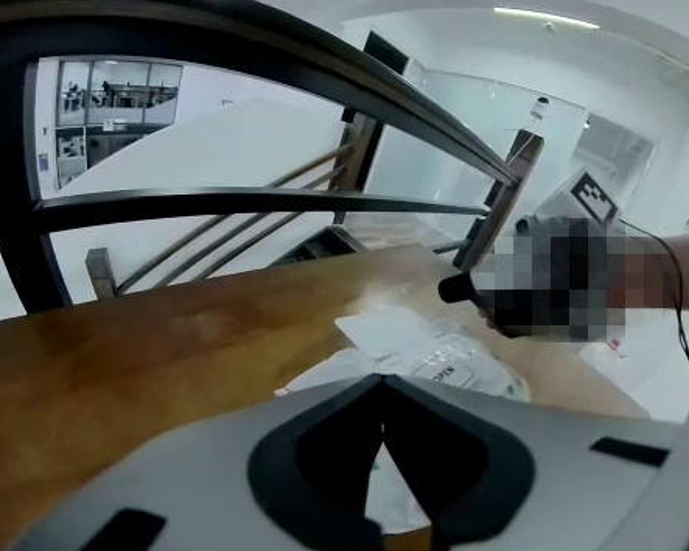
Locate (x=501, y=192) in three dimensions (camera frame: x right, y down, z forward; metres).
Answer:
(0.788, -0.417, 0.980)

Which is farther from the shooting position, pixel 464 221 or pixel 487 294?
pixel 464 221

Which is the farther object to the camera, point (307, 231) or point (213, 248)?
point (307, 231)

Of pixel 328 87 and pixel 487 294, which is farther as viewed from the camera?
pixel 328 87

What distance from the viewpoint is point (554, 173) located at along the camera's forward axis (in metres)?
2.022

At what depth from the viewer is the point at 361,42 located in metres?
2.167

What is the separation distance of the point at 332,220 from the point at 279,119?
1109mm

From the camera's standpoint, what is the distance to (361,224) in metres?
2.679

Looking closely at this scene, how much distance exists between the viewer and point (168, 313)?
184 mm

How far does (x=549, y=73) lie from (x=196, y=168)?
3.976 metres

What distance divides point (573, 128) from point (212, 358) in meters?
3.650

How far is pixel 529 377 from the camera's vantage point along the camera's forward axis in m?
0.245

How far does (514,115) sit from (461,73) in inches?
43.35

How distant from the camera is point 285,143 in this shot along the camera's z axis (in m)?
1.661

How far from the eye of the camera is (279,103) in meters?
1.466

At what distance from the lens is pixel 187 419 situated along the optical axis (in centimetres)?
12.7

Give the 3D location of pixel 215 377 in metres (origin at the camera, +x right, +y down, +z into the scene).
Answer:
(-0.094, 0.074, 0.157)
